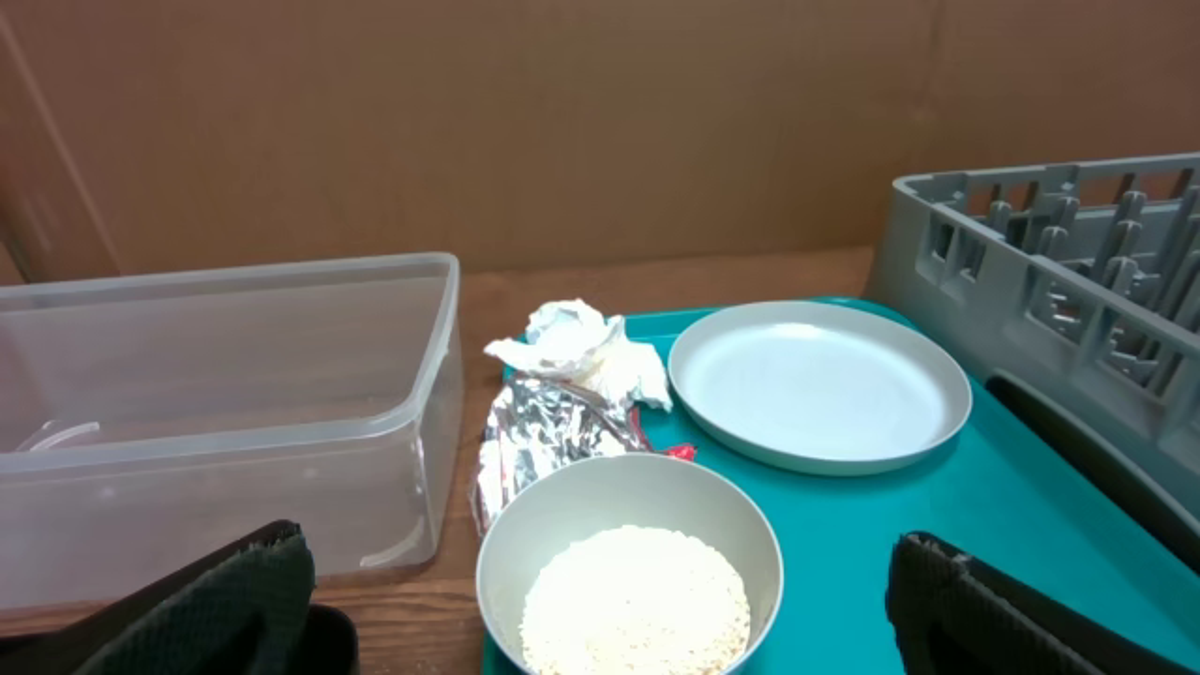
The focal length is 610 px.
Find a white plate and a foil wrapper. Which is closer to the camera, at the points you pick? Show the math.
White plate: at (818, 385), depth ≈ 41.4 cm
Foil wrapper: at (555, 424), depth ≈ 32.5 cm
Compare the depths: 32.5 < 41.4
Closer to the camera: foil wrapper
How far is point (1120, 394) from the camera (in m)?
0.300
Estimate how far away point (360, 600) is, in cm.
28.8
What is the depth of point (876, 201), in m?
0.612
